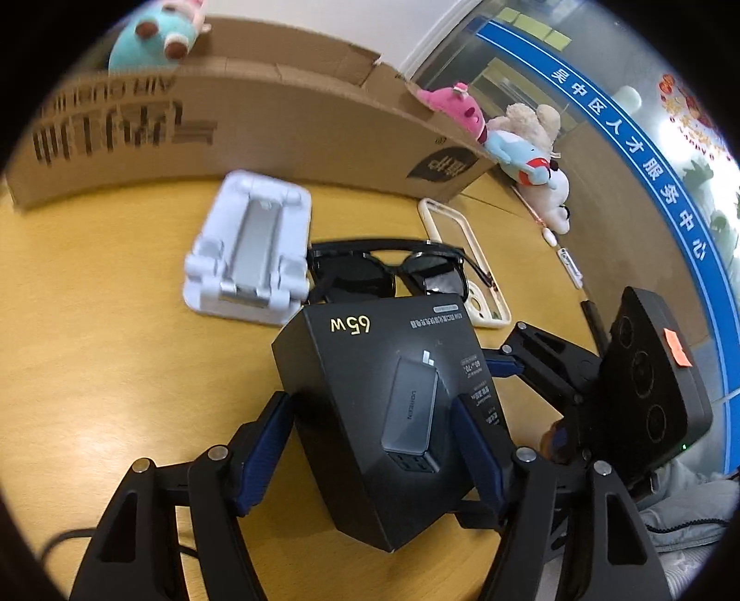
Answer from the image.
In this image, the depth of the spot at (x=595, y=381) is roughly 0.144 m.
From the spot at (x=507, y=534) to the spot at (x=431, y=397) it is 0.068 m.
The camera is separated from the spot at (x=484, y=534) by 0.151 m.
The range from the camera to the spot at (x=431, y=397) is 0.112 m.
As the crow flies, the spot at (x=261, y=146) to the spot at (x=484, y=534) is 0.310 m.
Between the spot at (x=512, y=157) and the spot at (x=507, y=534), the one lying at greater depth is the spot at (x=512, y=157).
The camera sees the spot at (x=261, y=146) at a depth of 0.151 m.
